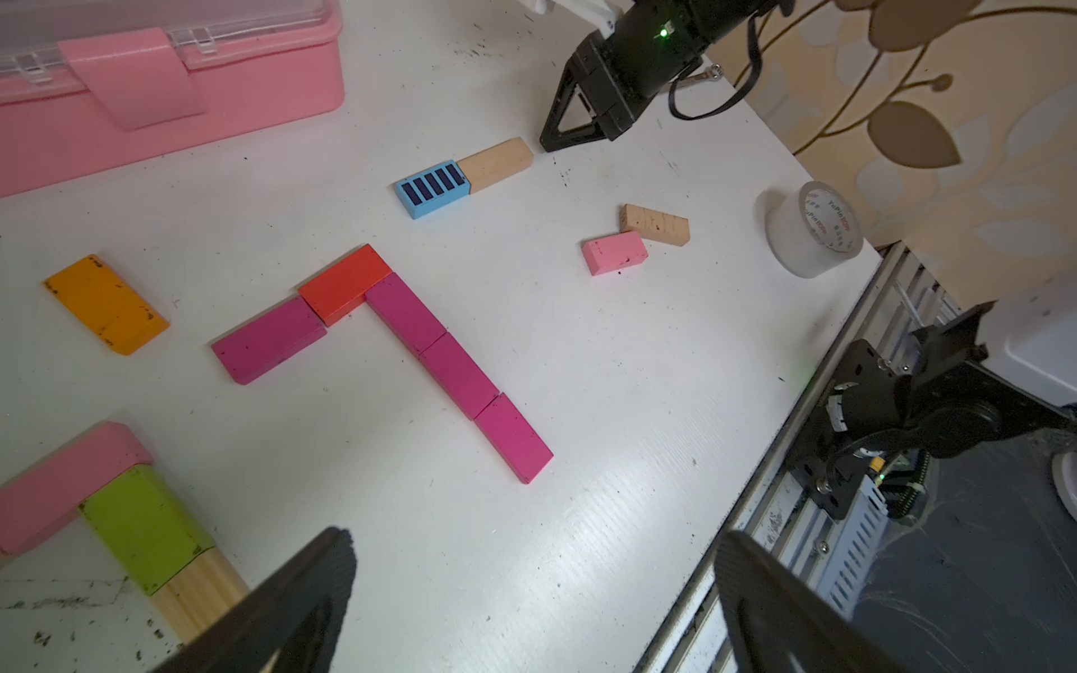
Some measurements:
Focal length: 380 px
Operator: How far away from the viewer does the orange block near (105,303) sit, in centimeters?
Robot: 23
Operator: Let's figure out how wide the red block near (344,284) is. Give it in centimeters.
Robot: 3
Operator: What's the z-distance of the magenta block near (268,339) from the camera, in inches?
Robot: 10
